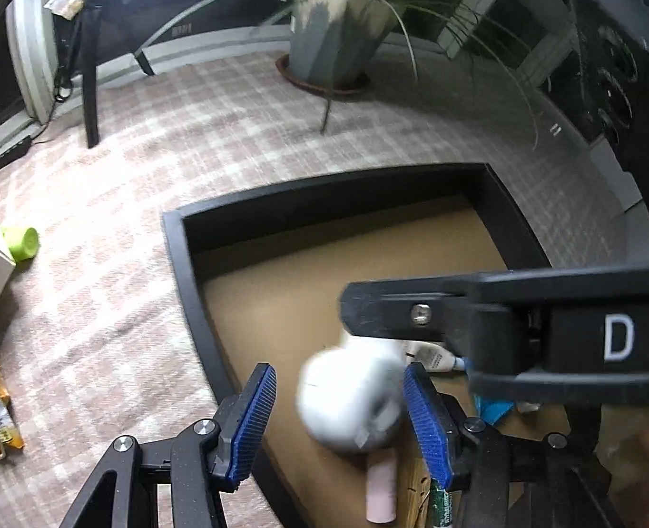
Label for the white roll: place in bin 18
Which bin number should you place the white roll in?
Bin 18

Please tell me the depth of the black drawer at pixel column 180, row 274 as seen from the camera. Report lengths in inches. Roughly is fine. Answer in JSON.
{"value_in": 7}

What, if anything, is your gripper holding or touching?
A blurry white rounded object is between your blue-padded fingers, but it isn't clear whether they are touching it.

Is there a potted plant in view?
Yes, there is.

The pink cylinder at pixel column 380, row 491 nearer to the lens than the spot at pixel column 403, row 201? Answer in JSON.
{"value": true}

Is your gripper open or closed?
It is open.

What is the depth value of the white roll at pixel column 351, row 398? Report lengths in inches. Roughly is fine. Answer in JSON.
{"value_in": 6}

